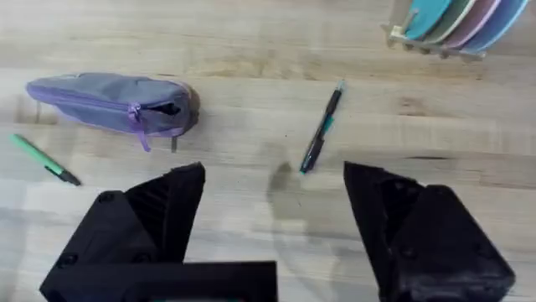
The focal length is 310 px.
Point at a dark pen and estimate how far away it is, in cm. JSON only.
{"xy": [322, 126], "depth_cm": 43.9}
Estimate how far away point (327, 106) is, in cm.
44.3
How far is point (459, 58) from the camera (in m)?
0.43
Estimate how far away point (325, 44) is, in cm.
45.6
